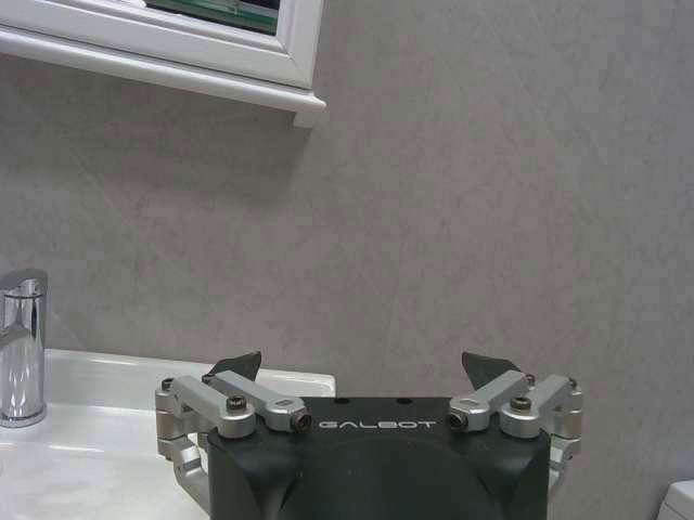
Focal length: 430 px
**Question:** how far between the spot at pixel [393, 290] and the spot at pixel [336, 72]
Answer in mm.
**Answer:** About 328 mm.

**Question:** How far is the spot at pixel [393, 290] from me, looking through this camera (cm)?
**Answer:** About 64.3 cm.

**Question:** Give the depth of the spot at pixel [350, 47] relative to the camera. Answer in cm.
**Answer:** About 57.9 cm.

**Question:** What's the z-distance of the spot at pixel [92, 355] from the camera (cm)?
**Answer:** About 56.6 cm.

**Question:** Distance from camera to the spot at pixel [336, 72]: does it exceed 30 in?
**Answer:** No.

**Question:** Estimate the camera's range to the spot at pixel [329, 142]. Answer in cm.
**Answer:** About 59.4 cm.

